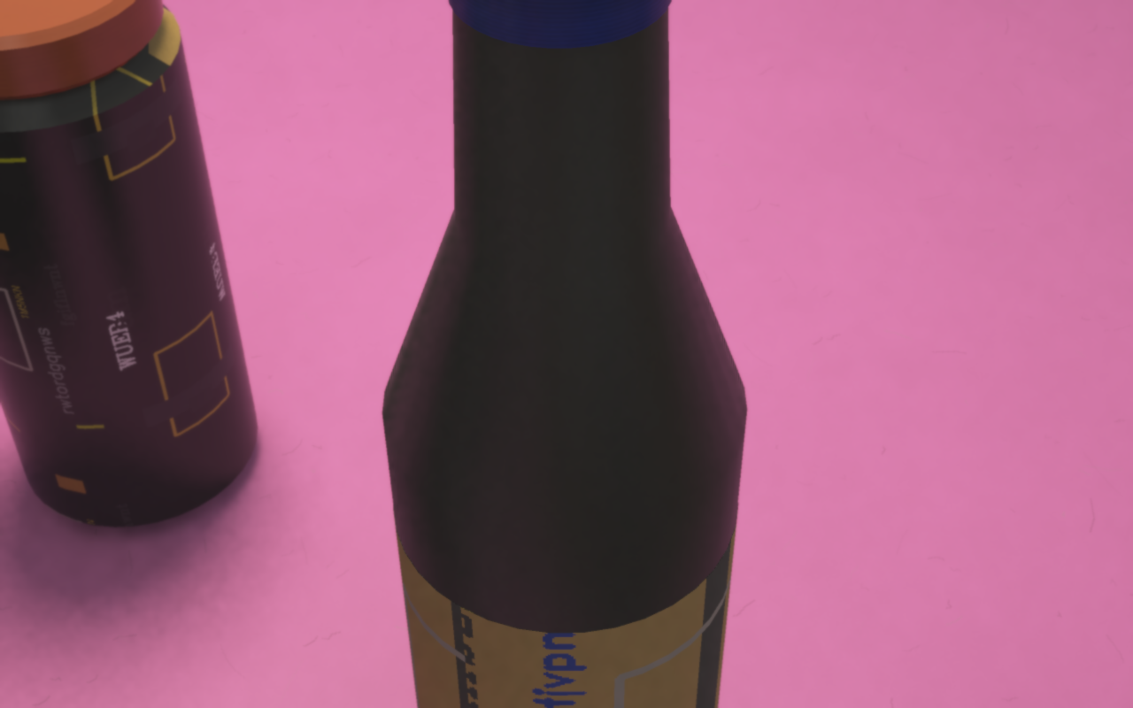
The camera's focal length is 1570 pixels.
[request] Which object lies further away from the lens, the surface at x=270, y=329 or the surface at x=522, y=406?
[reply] The surface at x=270, y=329
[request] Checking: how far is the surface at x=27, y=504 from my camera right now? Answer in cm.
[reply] Approximately 42.8 cm
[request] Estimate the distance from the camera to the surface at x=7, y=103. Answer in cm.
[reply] Approximately 32.9 cm
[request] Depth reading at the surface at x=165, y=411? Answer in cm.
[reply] Approximately 39.2 cm
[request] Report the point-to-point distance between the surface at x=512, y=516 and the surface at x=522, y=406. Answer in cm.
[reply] Approximately 1.8 cm
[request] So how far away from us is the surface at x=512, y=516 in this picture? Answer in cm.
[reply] Approximately 23.6 cm
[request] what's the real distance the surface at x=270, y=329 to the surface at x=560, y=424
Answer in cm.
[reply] Approximately 26.7 cm
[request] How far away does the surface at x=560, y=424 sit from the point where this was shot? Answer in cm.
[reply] Approximately 22.9 cm
